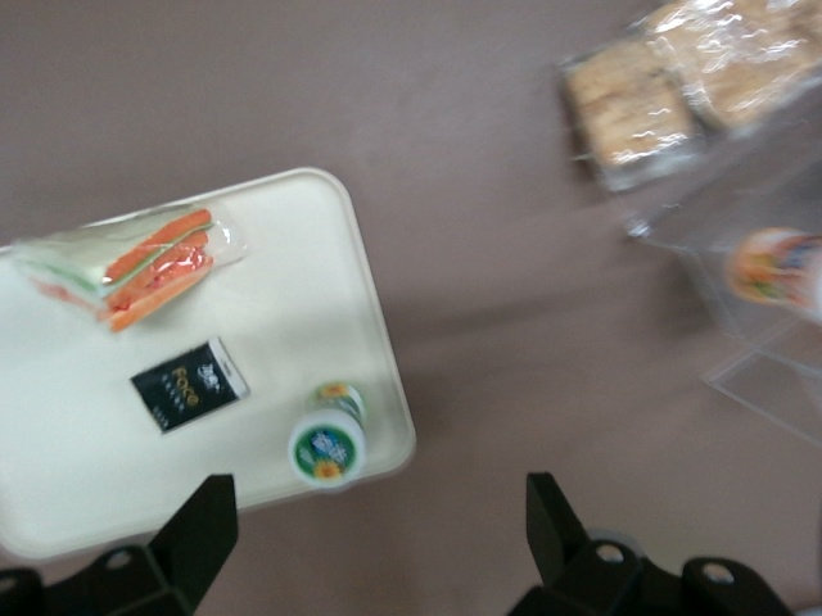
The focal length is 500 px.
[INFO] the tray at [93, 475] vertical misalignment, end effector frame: 13.2 cm down
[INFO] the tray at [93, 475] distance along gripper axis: 26.8 cm
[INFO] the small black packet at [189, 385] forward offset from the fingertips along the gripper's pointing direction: 23.7 cm
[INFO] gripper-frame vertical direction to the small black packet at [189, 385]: down
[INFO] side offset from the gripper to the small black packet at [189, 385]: 17.4 cm left
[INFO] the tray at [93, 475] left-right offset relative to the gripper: 28.2 cm left
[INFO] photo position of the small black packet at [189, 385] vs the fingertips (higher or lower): higher
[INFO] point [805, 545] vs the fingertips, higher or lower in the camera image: lower
